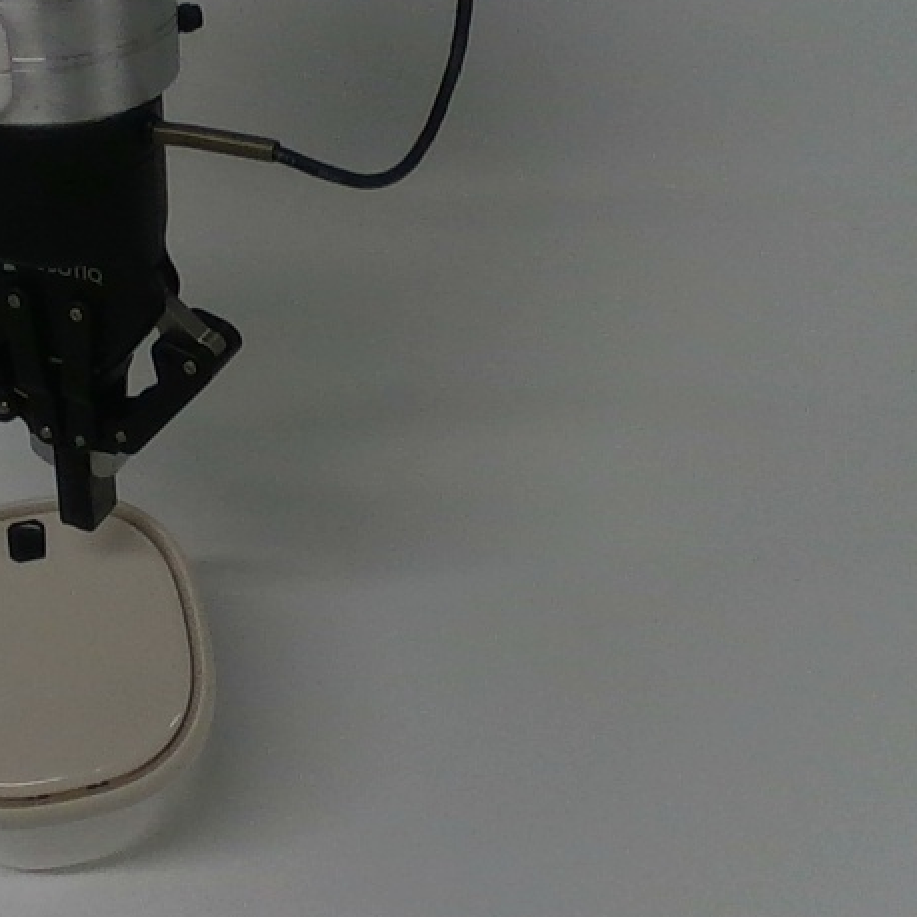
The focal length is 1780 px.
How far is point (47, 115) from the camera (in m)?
0.571
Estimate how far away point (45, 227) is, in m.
0.584
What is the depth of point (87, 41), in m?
0.547
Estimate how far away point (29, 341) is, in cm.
63.6
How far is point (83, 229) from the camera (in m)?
0.586
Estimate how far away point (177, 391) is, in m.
0.623
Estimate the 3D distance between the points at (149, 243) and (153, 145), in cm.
3.4
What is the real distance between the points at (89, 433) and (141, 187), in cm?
10.5
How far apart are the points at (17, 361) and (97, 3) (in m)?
0.153
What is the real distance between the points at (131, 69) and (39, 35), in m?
0.033
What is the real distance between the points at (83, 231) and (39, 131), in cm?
3.6
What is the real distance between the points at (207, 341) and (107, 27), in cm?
12.3
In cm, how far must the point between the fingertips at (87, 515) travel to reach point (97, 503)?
1.7
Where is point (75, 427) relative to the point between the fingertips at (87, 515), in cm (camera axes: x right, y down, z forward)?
-0.1, -3.5, -3.7
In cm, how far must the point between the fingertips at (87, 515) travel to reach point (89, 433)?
5.1
